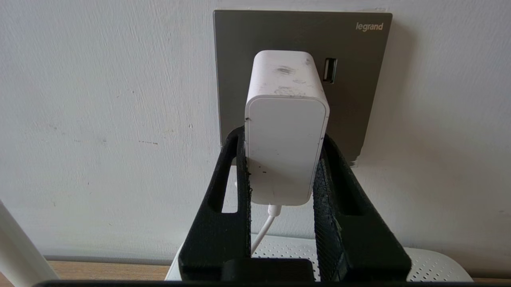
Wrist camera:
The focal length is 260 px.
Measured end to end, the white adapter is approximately 7 cm.
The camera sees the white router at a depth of 18 cm.
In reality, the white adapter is 3 cm wide.
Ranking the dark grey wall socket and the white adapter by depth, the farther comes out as the dark grey wall socket.
